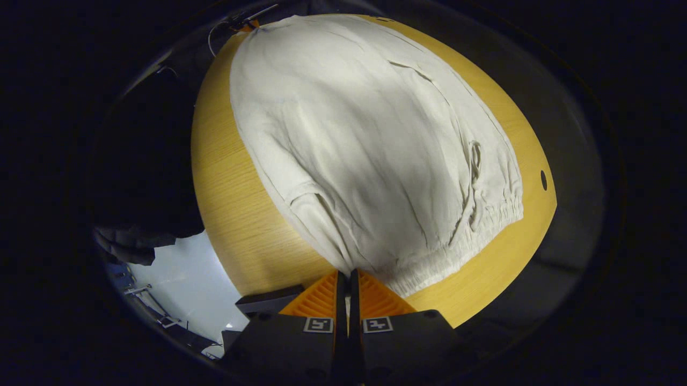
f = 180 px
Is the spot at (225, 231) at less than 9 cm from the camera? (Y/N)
N

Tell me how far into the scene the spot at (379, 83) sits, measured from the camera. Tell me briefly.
About 17.0 cm from the camera.

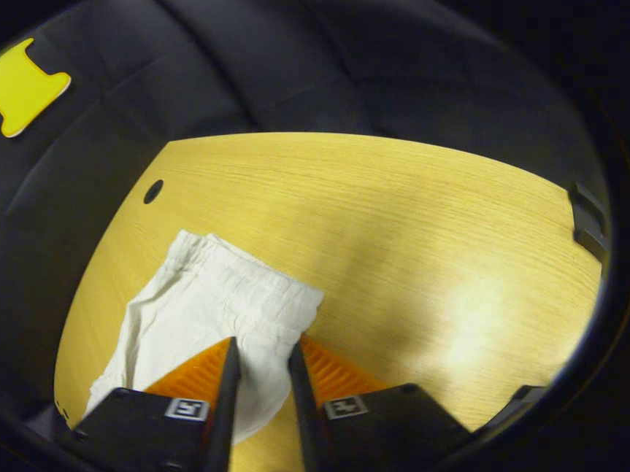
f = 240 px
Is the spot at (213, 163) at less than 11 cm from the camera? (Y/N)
N

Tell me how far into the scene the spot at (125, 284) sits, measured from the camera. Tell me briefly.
About 22.4 cm from the camera.

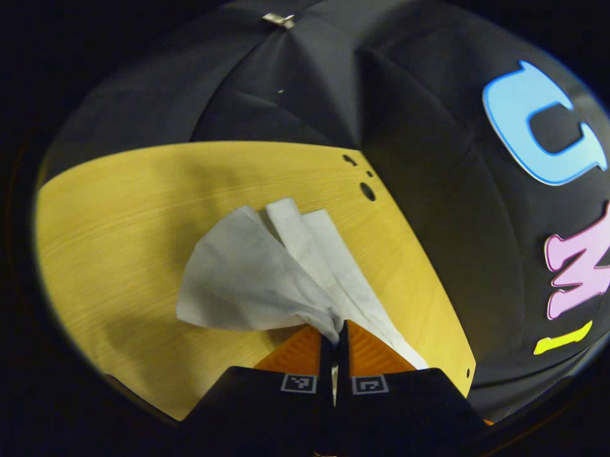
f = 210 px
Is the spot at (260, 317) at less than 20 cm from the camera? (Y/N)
Y

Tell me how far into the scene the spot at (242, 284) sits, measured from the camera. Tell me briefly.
About 11.6 cm from the camera.

